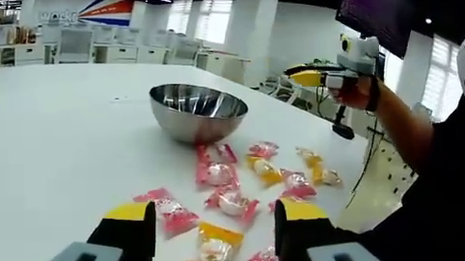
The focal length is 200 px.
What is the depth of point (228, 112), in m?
0.45
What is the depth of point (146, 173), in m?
0.29
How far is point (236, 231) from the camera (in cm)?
21.5
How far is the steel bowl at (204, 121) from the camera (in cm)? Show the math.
Actual span ≈ 15.8 cm
Opposite edges: (152, 108), (240, 122)
Apparent span = √((240 - 152)² + (122 - 108)²) = 89 px
Depth = focal length × actual span / apparent span = 200 × 15.8 / 89 = 35.5 cm
